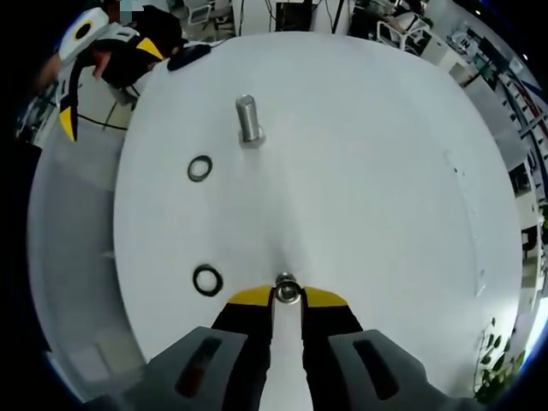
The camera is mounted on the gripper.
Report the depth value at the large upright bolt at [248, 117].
16.4 centimeters from the camera.
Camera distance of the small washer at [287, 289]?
Roughly 11.8 centimeters from the viewpoint.
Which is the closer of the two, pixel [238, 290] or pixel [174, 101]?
It looks like pixel [238, 290] is nearer.
